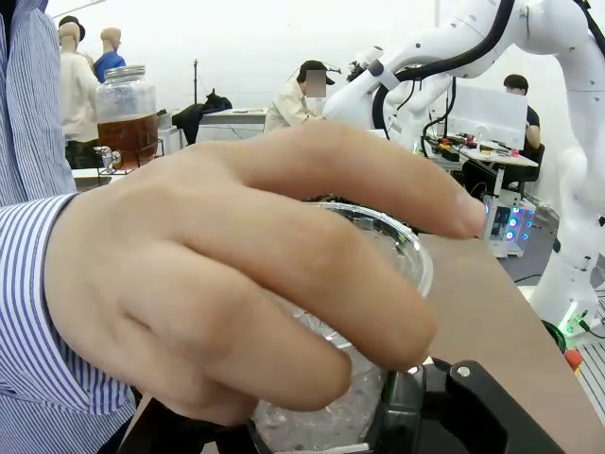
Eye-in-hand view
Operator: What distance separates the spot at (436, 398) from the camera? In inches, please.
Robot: Approx. 4.2 inches
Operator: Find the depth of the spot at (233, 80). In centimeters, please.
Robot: Approx. 377.1 centimeters
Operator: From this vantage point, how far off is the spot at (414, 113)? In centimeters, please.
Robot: Approx. 217.6 centimeters
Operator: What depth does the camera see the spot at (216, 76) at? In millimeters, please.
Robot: Approx. 3735 millimeters
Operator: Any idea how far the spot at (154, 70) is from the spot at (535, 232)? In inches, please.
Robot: Approx. 195.2 inches
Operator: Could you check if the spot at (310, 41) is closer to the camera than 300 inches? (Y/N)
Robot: Y
